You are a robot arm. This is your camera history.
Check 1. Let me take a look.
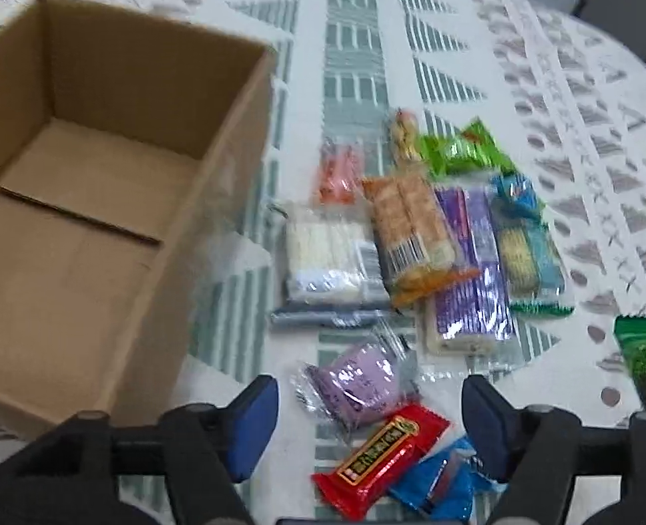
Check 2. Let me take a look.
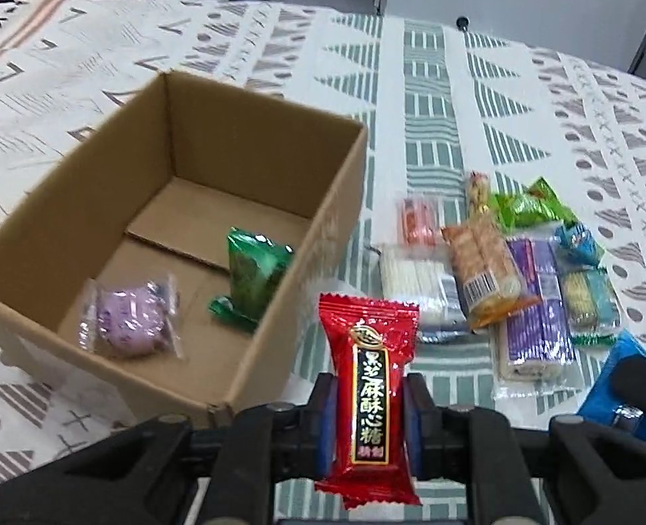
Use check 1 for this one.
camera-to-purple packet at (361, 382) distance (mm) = 228
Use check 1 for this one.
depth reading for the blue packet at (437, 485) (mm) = 212
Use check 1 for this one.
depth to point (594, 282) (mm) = 320
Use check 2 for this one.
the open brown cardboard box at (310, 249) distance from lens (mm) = 228
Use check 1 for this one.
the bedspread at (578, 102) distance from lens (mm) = 452
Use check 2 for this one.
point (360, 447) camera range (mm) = 121
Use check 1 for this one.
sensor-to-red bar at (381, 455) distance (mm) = 214
